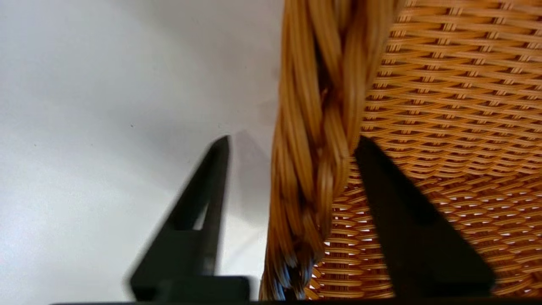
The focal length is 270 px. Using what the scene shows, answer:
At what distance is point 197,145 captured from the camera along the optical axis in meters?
0.151

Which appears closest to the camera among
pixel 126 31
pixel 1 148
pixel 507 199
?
pixel 126 31

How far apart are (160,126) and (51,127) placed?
4.9cm

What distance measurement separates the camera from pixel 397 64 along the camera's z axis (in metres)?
0.133

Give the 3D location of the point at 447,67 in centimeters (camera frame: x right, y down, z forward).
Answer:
(8.7, -4.5, 13.7)

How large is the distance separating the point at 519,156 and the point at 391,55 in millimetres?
127

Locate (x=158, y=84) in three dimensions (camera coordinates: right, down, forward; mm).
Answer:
(-54, -33, 127)

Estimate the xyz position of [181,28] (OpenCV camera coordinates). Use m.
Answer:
(-0.039, -0.054, 0.114)

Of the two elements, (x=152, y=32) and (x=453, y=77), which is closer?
(x=152, y=32)

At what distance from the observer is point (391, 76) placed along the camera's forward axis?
0.447 feet

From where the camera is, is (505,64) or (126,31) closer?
(126,31)

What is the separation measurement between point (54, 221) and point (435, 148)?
0.238 m

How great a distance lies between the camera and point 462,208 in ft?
0.588

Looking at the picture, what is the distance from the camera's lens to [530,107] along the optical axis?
16.0 centimetres

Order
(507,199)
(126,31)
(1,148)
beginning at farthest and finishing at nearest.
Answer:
1. (507,199)
2. (1,148)
3. (126,31)

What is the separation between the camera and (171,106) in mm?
135

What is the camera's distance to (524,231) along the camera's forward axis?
171 mm

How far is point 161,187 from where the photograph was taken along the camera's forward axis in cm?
16.5

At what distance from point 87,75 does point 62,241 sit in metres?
0.124

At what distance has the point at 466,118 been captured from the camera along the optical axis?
0.157m

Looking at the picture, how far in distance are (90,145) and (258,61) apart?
0.316ft
